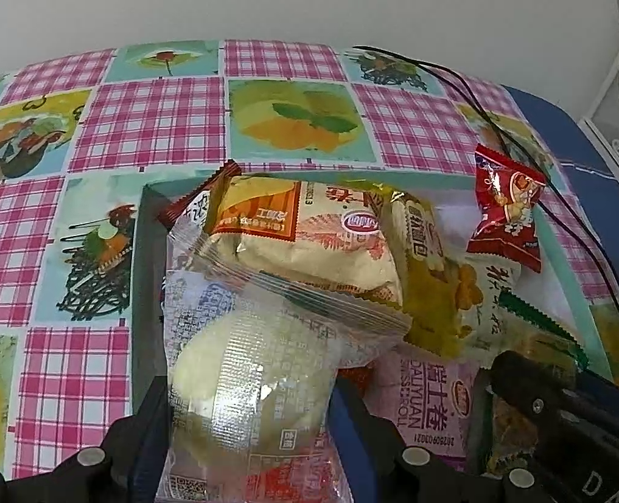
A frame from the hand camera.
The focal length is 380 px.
From where the picture was taken, the orange-and-tan bread packet at (300, 244) is about 15 cm away.
Measured from the camera, point (277, 31) sits behind point (58, 103) by 11 cm.
Point (417, 115) lies at roughly 34 cm from the camera.
Comparing how far point (62, 276) and point (288, 322) are from the camera, the nearer is point (288, 322).
Point (288, 322) and the orange-and-tan bread packet at (300, 244) sit about 5 cm from each other.
